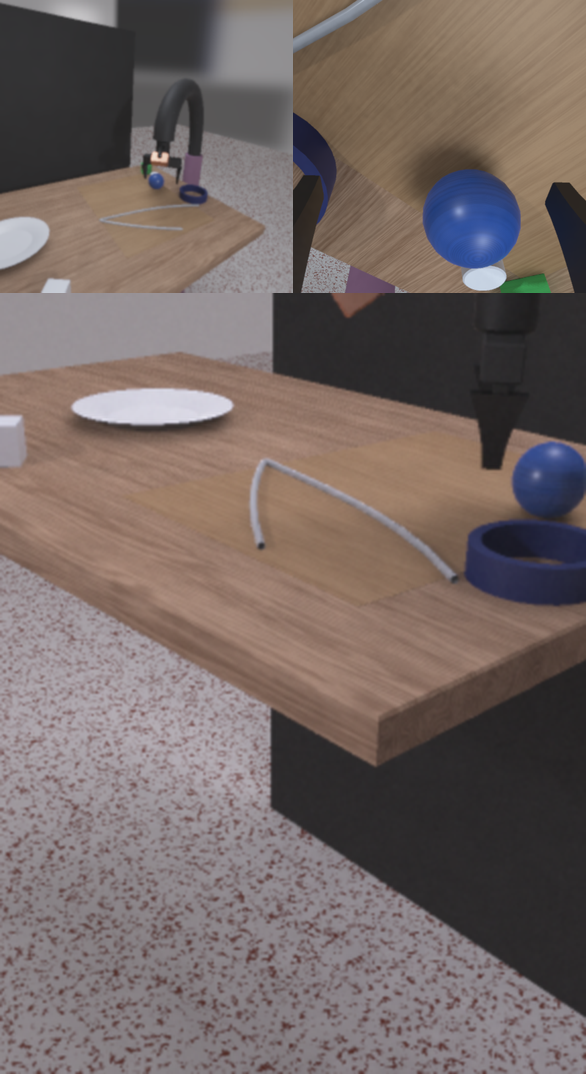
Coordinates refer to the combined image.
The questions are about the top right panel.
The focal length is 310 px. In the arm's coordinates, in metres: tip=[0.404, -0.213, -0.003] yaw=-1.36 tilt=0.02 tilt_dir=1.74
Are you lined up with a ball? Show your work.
Ball: at (471, 218)
Going straight down, the gripper lands at: (431, 123)
Gap right in the image: about 0.021 m
Gap up in the image: about -0.027 m
Image right, in the arm's axes = (cos(yaw), sin(yaw)) = (cos(-1.36), sin(-1.36)) = (0.209, -0.978)
Image up, in the arm's axes = (-sin(yaw), cos(yaw)) = (0.978, 0.209)
Move = gap right * image right + gap up * image up = 0.021 * (0.209, -0.978) + (-0.027) * (0.978, 0.209) = (-0.022, -0.026) m
Goal = tip + move = (0.404, -0.213) + (-0.022, -0.026) = (0.382, -0.239) m
Distance to move = sqrt((-0.022)^2 + (-0.026)^2) = 0.034 m
Lined up (within 0.02 m)? 0.034 >= 0.02, so no
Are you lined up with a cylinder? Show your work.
Cylinder: at (485, 277)
Going straight down, the gripper lands at: (431, 123)
Gap right in the image: about 0.047 m
Gap up in the image: about -0.119 m
Image right, in the arm's axes = (cos(yaw), sin(yaw)) = (cos(-1.36), sin(-1.36)) = (0.209, -0.978)
Image up, in the arm's axes = (-sin(yaw), cos(yaw)) = (0.978, 0.209)
Move = gap right * image right + gap up * image up = 0.047 * (0.209, -0.978) + (-0.119) * (0.978, 0.209) = (-0.107, -0.071) m
Goal = tip + move = (0.404, -0.213) + (-0.107, -0.071) = (0.297, -0.284) m
Distance to move = sqrt((-0.107)^2 + (-0.071)^2) = 0.128 m
Lined up (within 0.02 m)? 0.128 >= 0.02, so no
